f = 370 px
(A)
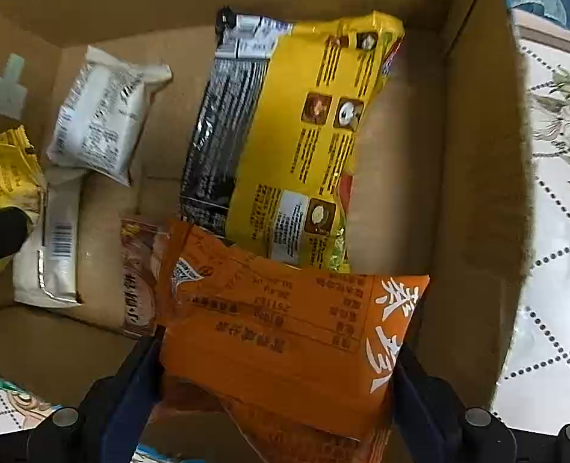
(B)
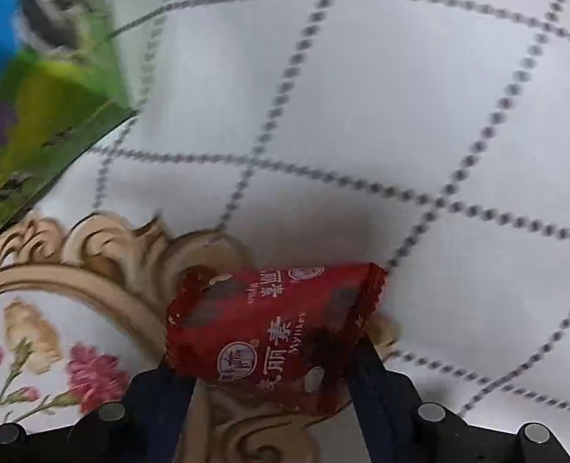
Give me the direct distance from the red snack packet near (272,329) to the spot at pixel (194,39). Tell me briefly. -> Roughly 0.098 m in a straight line.
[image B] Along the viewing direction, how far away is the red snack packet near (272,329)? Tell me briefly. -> Estimated at 0.094 m.
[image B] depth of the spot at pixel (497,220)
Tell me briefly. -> 0.091 m.
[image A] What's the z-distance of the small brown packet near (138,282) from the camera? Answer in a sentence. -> Its depth is about 0.234 m.
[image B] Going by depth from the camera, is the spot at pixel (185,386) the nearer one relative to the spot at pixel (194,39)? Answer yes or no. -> Yes.
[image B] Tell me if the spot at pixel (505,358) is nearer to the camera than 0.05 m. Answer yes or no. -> No.
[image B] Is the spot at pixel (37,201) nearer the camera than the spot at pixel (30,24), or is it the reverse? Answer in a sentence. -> I'd say the spot at pixel (30,24).
